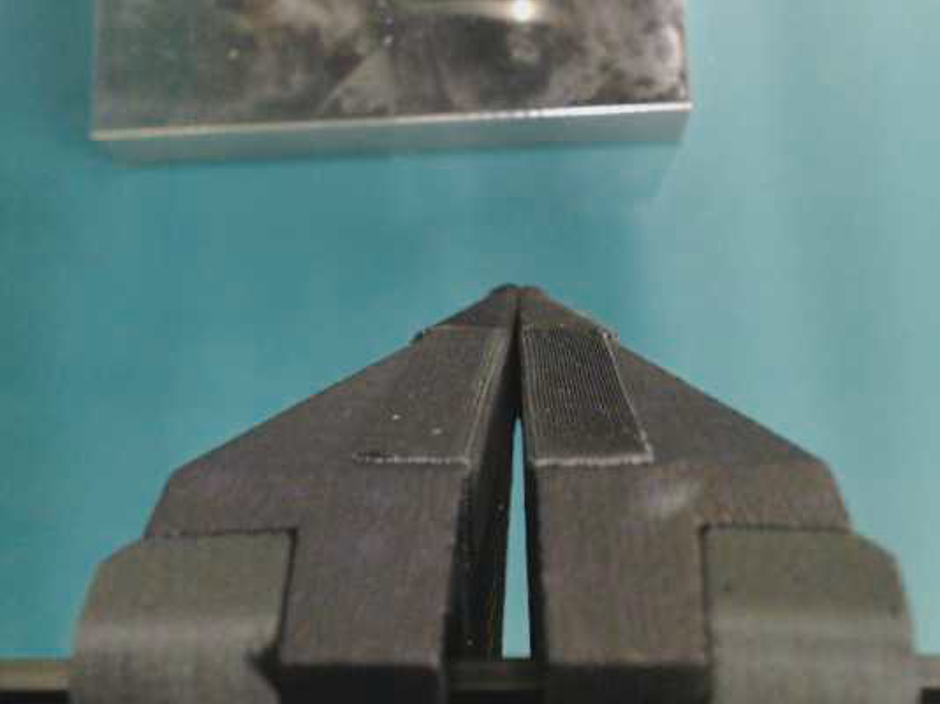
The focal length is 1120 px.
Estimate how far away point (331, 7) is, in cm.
28.0
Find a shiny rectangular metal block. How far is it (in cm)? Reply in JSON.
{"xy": [377, 30], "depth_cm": 27.8}
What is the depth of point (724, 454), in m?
0.091
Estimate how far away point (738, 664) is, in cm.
7.5
